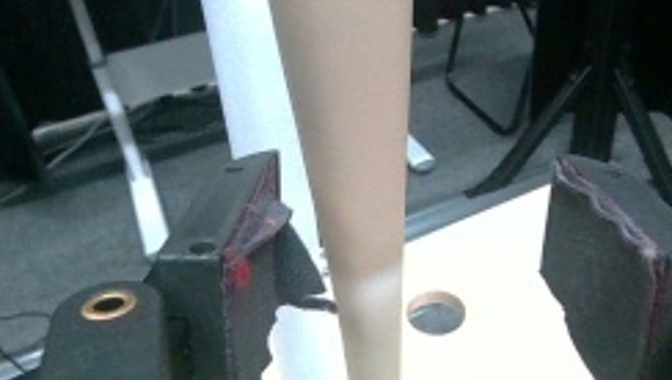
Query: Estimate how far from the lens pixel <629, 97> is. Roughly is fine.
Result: about 148 cm
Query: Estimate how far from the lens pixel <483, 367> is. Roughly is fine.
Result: about 45 cm
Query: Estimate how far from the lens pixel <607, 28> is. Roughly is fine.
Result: about 142 cm
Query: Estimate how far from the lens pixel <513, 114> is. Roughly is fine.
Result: about 209 cm
